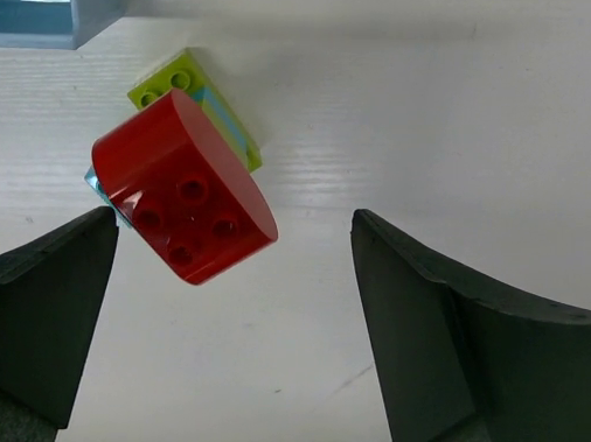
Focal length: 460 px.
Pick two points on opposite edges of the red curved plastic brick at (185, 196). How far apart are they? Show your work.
Physical size ≈ 5.5 cm
Edges: (133, 117), (232, 265)
Apparent size = √((232 − 133)² + (265 − 117)²) = 178 px
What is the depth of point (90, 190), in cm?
23.8
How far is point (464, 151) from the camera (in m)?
0.242
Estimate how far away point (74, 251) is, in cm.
11.4
